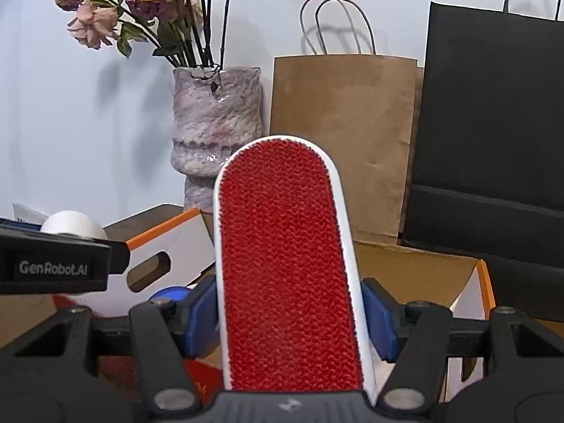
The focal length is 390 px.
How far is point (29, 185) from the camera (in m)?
0.982
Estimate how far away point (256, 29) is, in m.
0.565
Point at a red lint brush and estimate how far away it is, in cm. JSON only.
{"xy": [288, 269], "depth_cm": 12.8}
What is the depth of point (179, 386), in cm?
6.0
